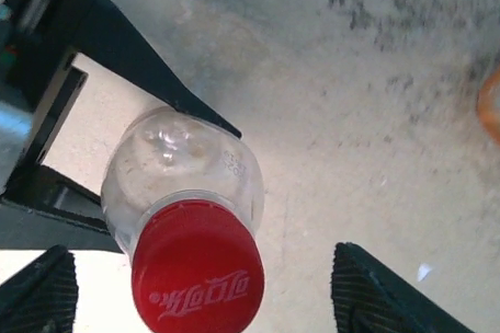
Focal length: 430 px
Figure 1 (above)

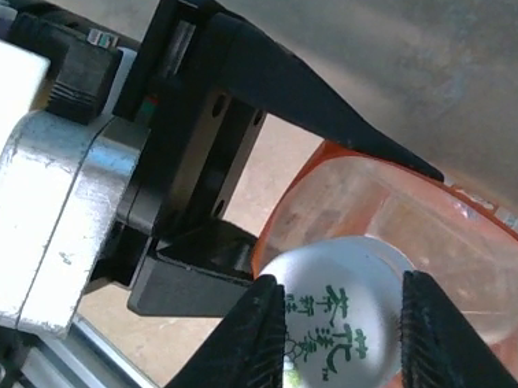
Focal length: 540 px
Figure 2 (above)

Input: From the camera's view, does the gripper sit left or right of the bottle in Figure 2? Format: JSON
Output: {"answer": "left"}
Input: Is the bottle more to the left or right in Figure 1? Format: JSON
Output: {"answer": "left"}
